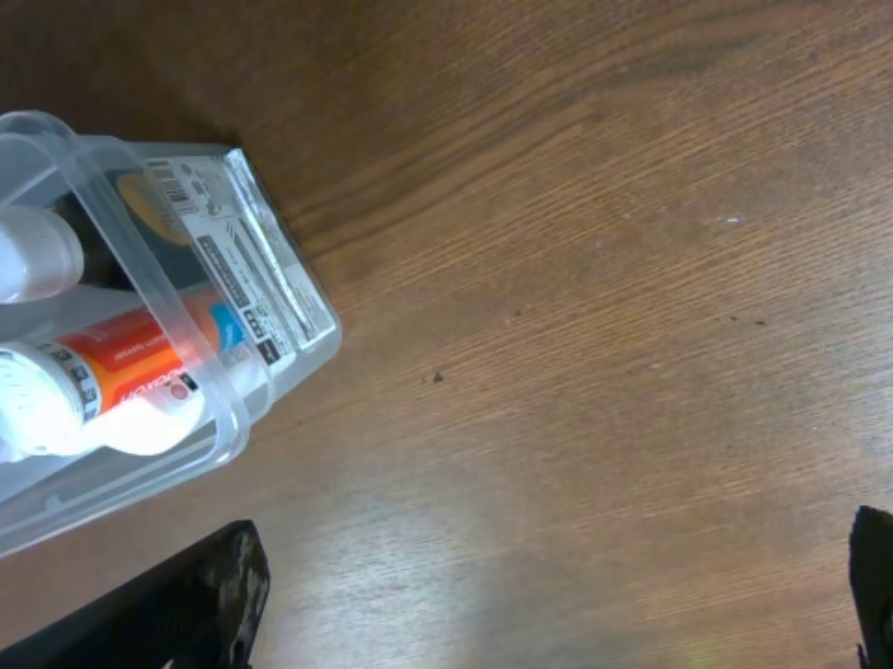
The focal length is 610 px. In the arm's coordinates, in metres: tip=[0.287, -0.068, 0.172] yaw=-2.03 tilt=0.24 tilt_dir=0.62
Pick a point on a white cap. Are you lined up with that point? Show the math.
White cap: pixel (15, 251)
Where the gripper would land: (625, 286)
Offset right in the picture ≈ -0.184 m
Offset up in the picture ≈ 0.029 m
Picture right, in the arm's axes = (cos(yaw), sin(yaw)) = (cos(-2.03), sin(-2.03)) = (-0.443, -0.896)
Picture up, in the arm's axes = (-sin(yaw), cos(yaw)) = (0.896, -0.443)
Move = offset right × picture right + offset up × picture up = -0.184 × (-0.443, -0.896) + 0.029 × (0.896, -0.443) = (0.107, 0.152) m
Goal = tip + move = (0.287, -0.068) + (0.107, 0.152) = (0.394, 0.084) m
Length of the move = √(0.107² + 0.152²) = 0.186 m
Lined up (within 0.02 m)? 0.186 ≥ 0.02, so no
